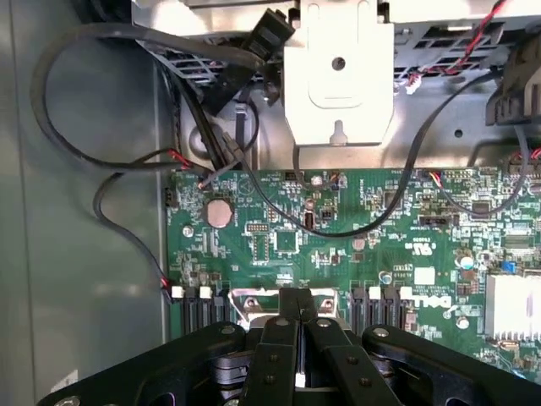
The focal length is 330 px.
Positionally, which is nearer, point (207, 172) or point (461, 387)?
point (461, 387)

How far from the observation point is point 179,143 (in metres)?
0.253

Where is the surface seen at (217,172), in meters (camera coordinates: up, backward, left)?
(0.022, -0.212, 0.033)

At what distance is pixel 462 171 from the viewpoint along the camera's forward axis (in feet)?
0.734

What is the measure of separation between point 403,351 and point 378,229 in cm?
14.5

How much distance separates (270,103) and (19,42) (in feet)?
0.359

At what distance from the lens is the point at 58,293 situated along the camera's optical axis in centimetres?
14.4

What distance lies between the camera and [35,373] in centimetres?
13.1

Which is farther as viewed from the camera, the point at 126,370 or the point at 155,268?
the point at 155,268

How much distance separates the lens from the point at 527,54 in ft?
0.509

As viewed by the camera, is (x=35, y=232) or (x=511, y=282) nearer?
(x=35, y=232)

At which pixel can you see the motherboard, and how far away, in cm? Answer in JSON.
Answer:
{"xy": [338, 228], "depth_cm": 23.5}

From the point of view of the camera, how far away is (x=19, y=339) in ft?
0.409

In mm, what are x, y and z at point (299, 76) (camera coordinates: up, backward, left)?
(59, -150, -13)

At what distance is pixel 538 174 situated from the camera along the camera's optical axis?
218 millimetres

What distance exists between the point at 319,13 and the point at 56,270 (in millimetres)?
161

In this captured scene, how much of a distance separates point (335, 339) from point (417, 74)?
0.188m

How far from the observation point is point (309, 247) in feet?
0.781
